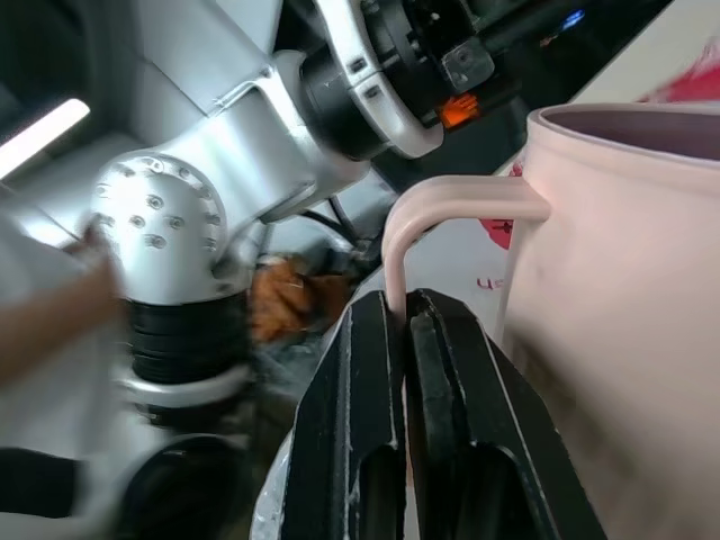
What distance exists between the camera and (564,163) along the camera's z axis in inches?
3.09

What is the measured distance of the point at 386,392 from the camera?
6.2 cm

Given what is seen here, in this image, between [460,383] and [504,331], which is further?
[504,331]

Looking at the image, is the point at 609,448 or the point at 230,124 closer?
the point at 609,448

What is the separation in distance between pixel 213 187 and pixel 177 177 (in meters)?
0.014

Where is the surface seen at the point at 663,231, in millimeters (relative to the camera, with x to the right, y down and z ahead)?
(46, -6, 65)

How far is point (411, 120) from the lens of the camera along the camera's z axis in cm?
16.9

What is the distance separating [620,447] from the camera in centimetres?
7.8

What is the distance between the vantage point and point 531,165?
0.088m

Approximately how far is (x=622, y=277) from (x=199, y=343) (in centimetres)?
17.9

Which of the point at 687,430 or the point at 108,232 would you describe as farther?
the point at 108,232

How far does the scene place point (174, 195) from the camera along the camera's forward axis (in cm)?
17.9

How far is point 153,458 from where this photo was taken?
0.205 metres

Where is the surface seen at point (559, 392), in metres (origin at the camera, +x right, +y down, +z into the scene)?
(0.041, 0.024, 0.086)

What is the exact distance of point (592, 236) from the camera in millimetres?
75

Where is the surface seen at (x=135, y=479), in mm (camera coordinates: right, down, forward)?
(-100, 97, 204)

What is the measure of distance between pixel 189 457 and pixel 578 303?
19.4 cm

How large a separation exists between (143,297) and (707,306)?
0.618 ft

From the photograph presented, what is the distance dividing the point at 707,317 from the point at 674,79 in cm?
45.9

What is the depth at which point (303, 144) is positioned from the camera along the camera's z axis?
7.03 inches

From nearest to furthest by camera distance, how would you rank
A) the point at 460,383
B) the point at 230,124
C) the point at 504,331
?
the point at 460,383 → the point at 504,331 → the point at 230,124

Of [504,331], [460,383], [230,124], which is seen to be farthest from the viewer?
[230,124]

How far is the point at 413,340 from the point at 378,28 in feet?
0.417
